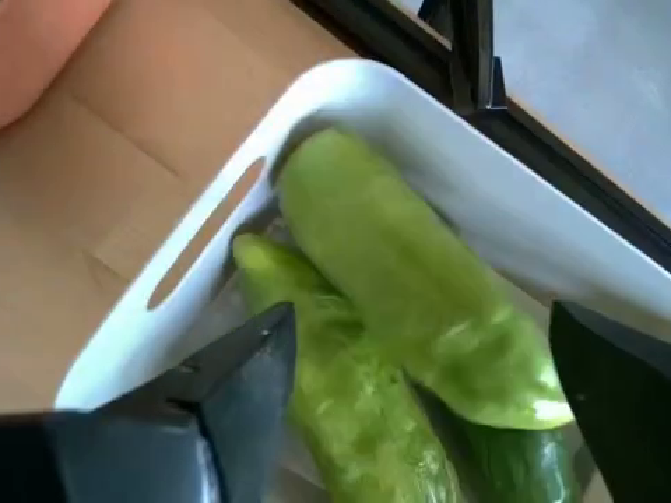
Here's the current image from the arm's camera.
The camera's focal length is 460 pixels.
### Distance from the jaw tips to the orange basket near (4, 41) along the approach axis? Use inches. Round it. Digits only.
3

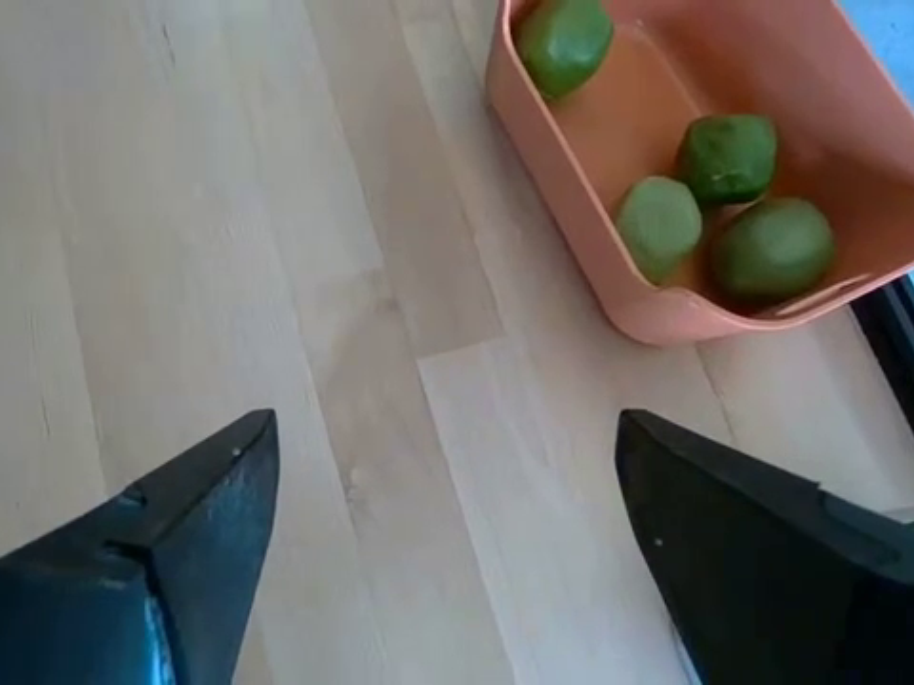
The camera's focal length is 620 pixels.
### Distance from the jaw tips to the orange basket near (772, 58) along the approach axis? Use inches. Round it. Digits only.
9

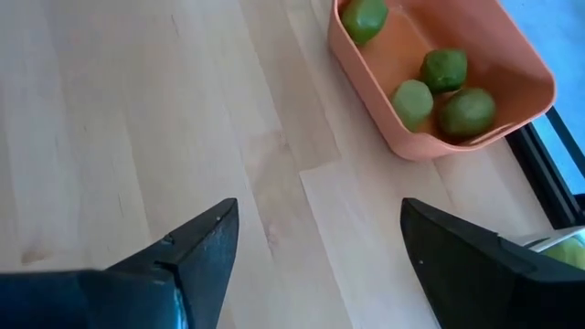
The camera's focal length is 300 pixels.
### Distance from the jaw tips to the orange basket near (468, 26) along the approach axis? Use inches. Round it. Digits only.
9

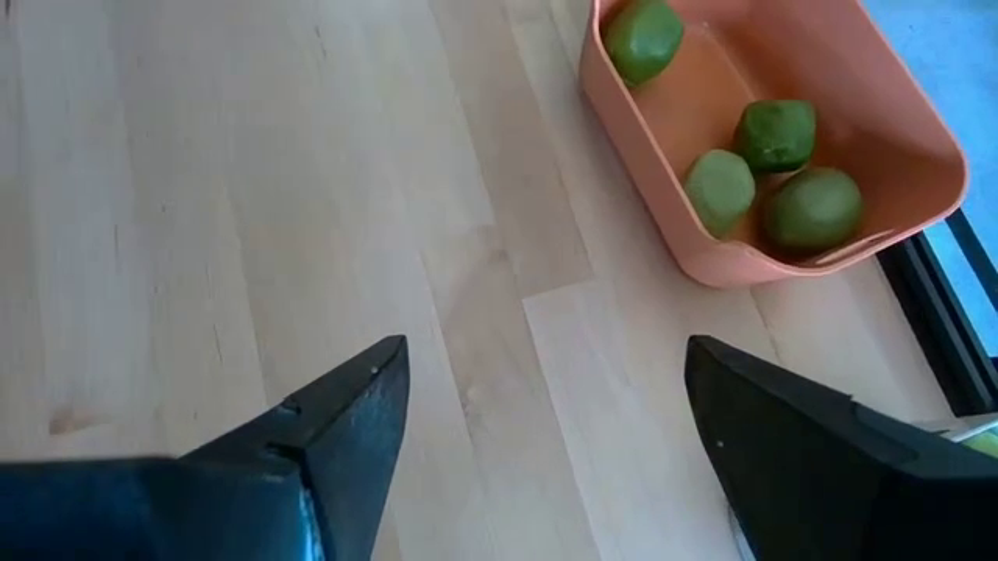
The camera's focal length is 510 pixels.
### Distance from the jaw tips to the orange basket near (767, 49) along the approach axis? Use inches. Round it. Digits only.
10

